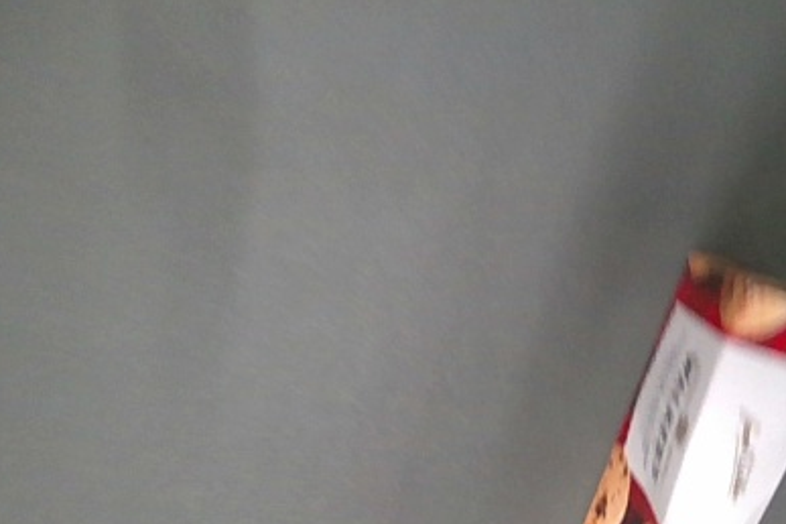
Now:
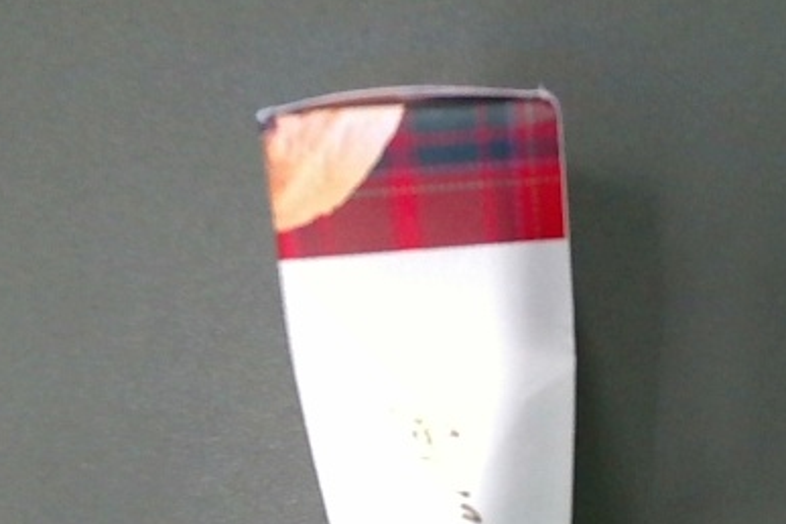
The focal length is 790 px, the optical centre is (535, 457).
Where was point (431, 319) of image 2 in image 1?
[722, 409]
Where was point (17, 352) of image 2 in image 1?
[442, 319]
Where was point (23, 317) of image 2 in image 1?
[452, 303]
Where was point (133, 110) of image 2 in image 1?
[547, 216]
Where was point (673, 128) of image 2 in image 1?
out of view
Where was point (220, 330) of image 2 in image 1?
[553, 336]
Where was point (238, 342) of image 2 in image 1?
[560, 345]
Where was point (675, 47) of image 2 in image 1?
out of view
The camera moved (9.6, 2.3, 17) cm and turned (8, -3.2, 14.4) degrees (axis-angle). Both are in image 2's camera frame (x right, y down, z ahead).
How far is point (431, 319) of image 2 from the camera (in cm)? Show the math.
Same point in image 1: (722, 409)
Lens distortion: small
Without the rotation = (722, 409) rotated by (-8, 3.2, -14.4) degrees = (764, 467)
Parallax in x = 764 − 431 = 333 px
Pixels from centre = 764 − 535 = 229 px
Depth = (focal length × move right − pixels from centre × move ahead) ÷ parallax = (790 × 9.6 − 229 × 17) ÷ 333 = (7584 − 3893) ÷ 333 = 3691 ÷ 333 = 11.1 cm
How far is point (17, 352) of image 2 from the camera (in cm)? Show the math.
Same point in image 1: (442, 319)
Lens distortion: small
Without the rotation = (442, 319) rotated by (-8, 3.2, -14.4) degrees = (470, 451)
Parallax in x = 470 − 17 = 453 px
Pixels from centre = 470 − 535 = -65 px
Depth = (focal length × move right − pixels from centre × move ahead) ÷ parallax = (790 × 9.6 − (-65) × 17) ÷ 453 = (7584 − (-1105)) ÷ 453 = 8689 ÷ 453 = 19.2 cm
